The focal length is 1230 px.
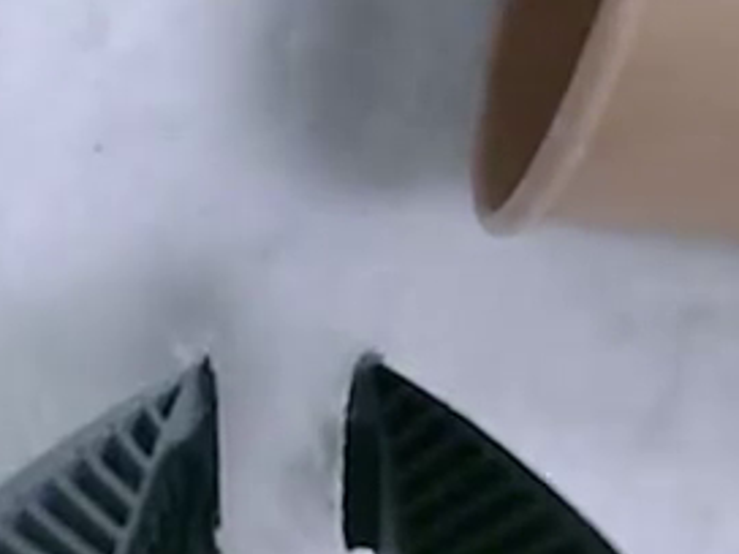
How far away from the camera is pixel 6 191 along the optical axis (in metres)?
0.14

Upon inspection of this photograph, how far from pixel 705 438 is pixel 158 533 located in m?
0.06

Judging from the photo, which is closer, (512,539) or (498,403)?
(512,539)

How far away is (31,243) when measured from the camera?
14.0 centimetres

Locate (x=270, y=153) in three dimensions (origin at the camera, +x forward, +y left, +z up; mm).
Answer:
(144, 12, 14)

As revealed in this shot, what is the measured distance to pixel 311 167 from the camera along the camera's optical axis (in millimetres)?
144

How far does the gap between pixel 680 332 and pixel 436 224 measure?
0.03 m

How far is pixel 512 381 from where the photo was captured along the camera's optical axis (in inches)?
5.56

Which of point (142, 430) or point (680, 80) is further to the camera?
point (142, 430)

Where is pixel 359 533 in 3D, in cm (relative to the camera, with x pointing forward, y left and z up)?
(12.7, 0.1, -2.6)

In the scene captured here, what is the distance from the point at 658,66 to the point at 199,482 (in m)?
0.06

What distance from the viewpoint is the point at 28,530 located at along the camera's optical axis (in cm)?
10.7

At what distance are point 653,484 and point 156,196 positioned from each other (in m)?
0.06

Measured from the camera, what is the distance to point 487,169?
12.7 centimetres

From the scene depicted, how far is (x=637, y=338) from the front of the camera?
143mm

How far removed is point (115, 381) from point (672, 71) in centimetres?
7.1

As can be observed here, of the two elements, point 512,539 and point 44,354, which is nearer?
point 512,539

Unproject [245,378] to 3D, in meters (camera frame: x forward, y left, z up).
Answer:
(0.139, 0.014, -0.011)

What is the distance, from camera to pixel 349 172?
14.4cm

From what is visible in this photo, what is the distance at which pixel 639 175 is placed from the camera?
10.5 centimetres

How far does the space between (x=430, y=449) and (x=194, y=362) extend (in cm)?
3.0
